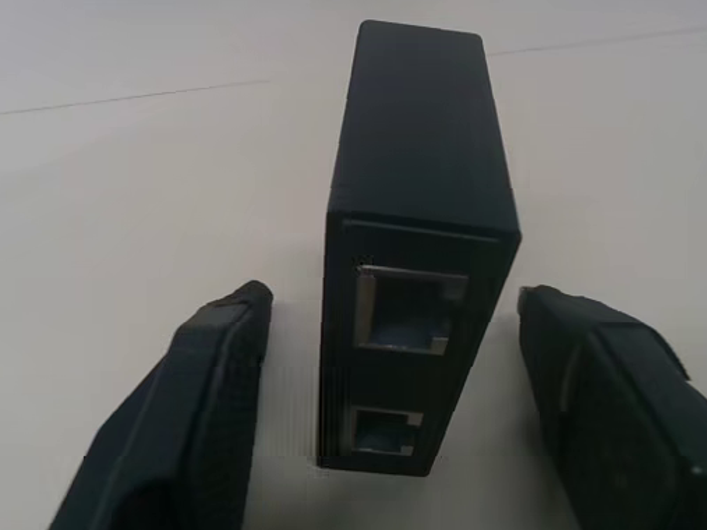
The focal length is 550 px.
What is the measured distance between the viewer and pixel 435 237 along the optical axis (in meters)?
0.062

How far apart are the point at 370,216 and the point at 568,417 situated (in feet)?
0.151

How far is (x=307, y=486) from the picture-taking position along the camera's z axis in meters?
0.092

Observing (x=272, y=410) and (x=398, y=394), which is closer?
(x=398, y=394)

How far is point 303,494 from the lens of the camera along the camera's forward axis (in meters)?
0.091

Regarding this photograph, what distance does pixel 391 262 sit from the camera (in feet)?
0.214

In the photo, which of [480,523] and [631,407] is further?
[480,523]

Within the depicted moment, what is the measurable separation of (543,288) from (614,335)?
2.9 centimetres

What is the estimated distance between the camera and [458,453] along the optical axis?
94 millimetres

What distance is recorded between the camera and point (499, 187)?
66 millimetres

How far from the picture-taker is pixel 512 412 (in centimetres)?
9.7

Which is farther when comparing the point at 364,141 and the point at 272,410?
the point at 272,410

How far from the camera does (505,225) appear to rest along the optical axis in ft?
0.203

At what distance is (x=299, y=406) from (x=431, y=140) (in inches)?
2.14

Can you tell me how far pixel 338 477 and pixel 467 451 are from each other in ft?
0.074

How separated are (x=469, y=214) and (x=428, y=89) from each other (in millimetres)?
31

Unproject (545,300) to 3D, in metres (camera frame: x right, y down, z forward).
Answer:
(0.033, 0.006, 0.094)

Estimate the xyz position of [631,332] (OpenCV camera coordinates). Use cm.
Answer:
(3.7, 0.9, 7.2)

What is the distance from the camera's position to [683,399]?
0.062m

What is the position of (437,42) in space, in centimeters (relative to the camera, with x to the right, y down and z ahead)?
(1.4, -3.9, 9.4)
